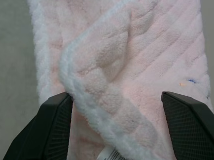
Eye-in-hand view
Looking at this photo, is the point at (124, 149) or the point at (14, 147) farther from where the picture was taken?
point at (124, 149)
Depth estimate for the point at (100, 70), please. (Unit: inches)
3.7
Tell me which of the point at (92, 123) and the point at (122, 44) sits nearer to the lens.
point at (92, 123)
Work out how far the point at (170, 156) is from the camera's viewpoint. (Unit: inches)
3.6
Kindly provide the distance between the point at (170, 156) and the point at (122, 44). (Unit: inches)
2.4
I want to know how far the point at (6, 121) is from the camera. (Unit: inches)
4.4
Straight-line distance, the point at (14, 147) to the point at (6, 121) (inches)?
2.3
